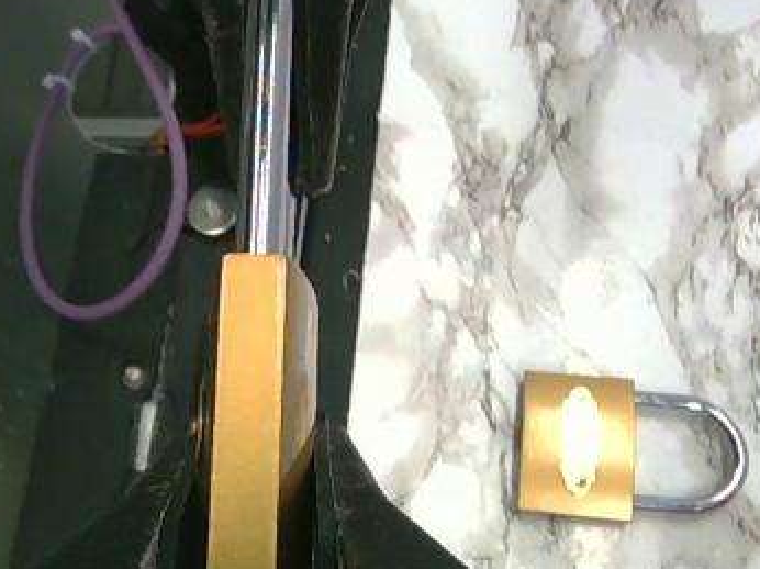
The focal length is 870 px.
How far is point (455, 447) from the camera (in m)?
0.42
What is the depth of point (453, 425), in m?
0.42
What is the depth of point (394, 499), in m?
0.41
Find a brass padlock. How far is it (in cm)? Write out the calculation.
Pixel: (576, 418)
Endpoints: (522, 442), (748, 460)
Span in pixels = sqrt((748 - 522)**2 + (460 - 442)**2) = 227 px
Real span ~ 9.9 cm
Depth = focal length * real span / span in pixels = 870 * 9.9 / 227 = 37.9 cm
